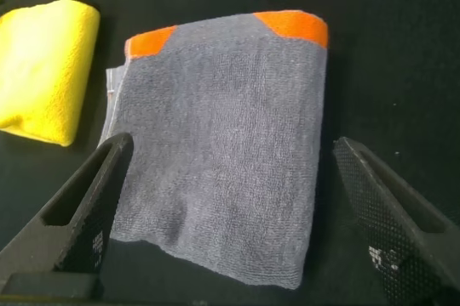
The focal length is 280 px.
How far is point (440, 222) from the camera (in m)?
0.08
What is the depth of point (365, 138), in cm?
20.4
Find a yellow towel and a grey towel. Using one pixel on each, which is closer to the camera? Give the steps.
Yellow towel: at (23, 100), depth ≈ 27.5 cm
Grey towel: at (215, 103), depth ≈ 19.9 cm
Depths: 19.9 < 27.5
Closer: grey towel
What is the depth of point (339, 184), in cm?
20.5
